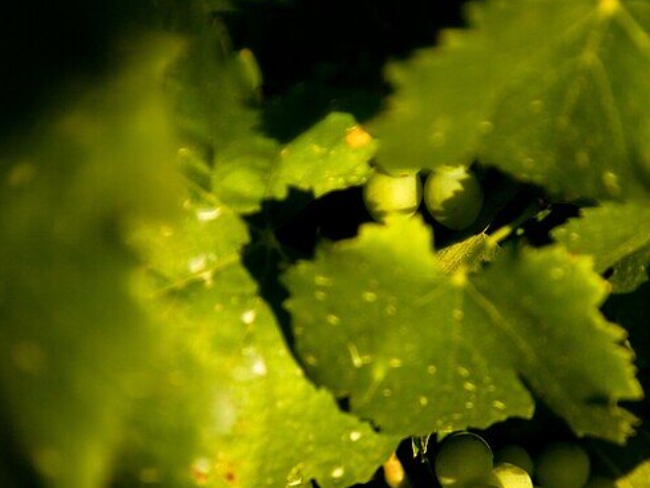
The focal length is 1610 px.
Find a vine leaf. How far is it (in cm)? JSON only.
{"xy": [460, 335], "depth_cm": 40.9}
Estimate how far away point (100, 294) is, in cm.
33.4
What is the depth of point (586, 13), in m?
0.365
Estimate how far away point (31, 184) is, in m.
0.343
